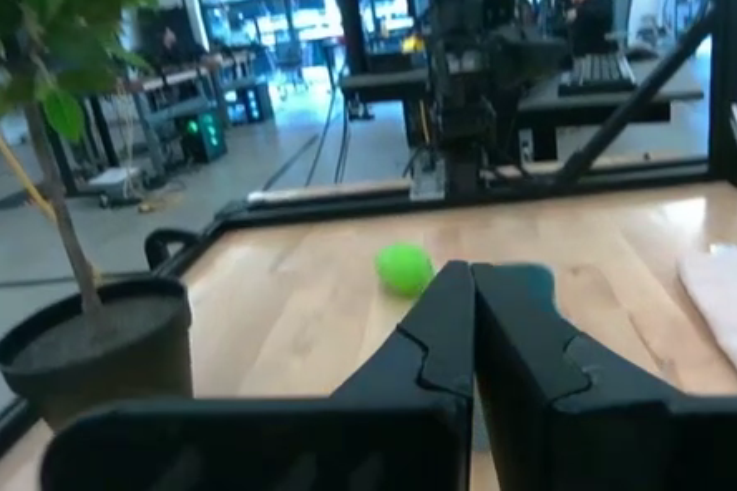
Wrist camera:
What's the forward offset of the stem near (35, 120) from the fingertips along the tool axis? I need it in centimeters. Tell me briefly. Answer: Something like 22.5 cm.
Check whether the stem near (35, 120) lies right of the TCP. Answer: no
